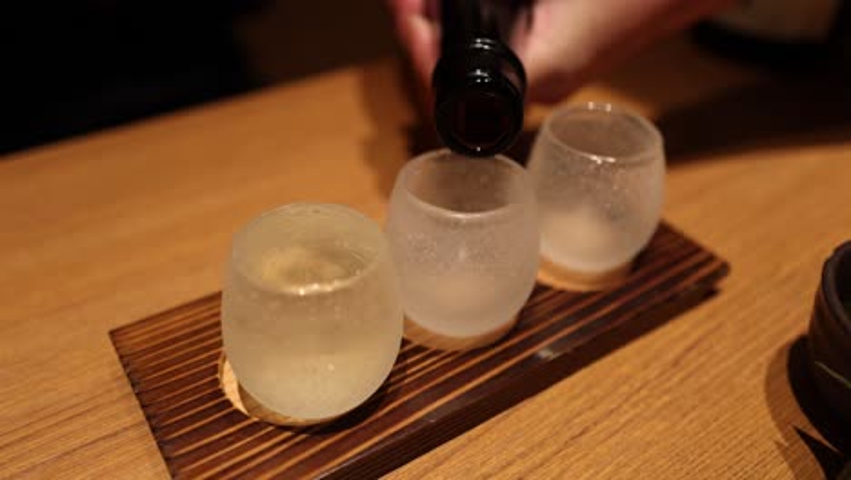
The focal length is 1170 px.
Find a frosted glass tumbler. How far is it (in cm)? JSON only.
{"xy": [310, 311], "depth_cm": 33.4}
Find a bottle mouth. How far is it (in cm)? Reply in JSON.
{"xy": [479, 97], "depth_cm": 35.7}
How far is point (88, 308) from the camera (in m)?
0.426
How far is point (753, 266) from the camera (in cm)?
45.7
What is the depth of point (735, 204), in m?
0.497
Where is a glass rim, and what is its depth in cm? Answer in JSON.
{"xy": [306, 284], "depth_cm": 34.2}
